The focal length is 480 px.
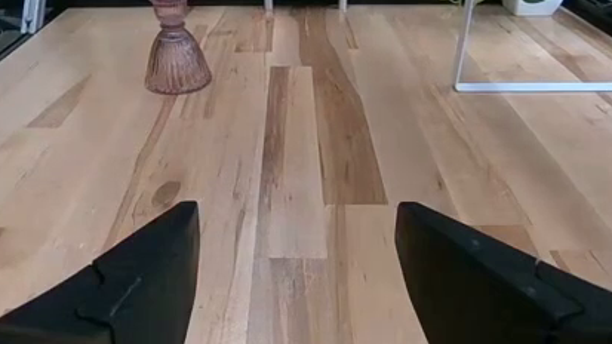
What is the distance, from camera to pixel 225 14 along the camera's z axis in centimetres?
66.0

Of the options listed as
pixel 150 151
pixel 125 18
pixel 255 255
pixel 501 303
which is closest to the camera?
pixel 501 303

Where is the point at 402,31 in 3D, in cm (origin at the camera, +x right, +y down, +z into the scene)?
(12.1, -17.8, 61.0)

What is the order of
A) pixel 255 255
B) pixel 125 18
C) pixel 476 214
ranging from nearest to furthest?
pixel 255 255
pixel 476 214
pixel 125 18

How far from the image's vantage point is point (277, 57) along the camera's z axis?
54.0 centimetres

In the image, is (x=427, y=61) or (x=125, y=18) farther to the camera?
(x=125, y=18)

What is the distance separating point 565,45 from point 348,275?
0.45m

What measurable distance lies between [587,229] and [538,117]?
142 mm

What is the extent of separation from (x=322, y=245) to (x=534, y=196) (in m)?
0.16

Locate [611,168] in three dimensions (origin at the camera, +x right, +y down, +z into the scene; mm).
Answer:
(228, -4, 381)

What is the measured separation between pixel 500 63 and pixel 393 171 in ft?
0.81

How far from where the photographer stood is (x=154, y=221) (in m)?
0.09

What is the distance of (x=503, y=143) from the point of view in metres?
0.41

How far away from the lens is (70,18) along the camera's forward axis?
2.116 feet

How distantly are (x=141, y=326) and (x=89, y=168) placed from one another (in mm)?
329

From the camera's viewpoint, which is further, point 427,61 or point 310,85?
point 427,61

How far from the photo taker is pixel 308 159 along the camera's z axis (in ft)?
1.25

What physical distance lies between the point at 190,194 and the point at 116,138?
4.17 inches

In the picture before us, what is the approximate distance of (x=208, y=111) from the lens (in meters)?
0.44

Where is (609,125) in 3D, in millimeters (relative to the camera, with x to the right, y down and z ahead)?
(258, -41, 431)

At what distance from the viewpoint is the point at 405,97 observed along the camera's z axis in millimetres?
468

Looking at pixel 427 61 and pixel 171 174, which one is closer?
pixel 171 174

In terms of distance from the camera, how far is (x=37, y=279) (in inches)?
10.68
